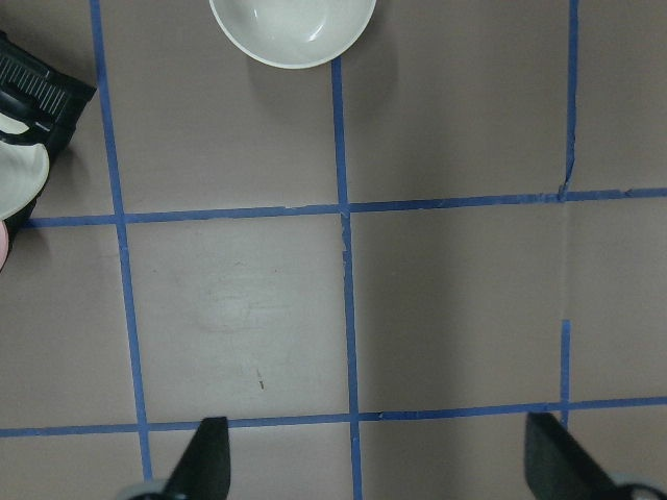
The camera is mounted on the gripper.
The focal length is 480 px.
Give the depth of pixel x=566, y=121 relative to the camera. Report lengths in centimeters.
50.6 centimeters
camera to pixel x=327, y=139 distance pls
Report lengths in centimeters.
50.7 centimeters
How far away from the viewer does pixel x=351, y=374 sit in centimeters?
54.5 centimeters
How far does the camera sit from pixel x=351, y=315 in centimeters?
53.5 centimeters
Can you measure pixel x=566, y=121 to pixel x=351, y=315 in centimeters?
30.6 centimeters
